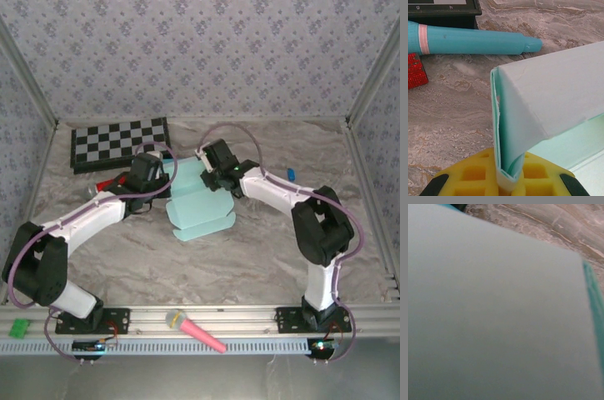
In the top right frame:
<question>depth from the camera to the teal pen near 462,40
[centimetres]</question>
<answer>Looks like 20.7 cm.</answer>
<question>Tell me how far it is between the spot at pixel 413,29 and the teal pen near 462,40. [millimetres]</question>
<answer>Around 57 mm, point to point.</answer>
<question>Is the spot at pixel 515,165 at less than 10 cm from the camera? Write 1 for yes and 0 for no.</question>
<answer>1</answer>
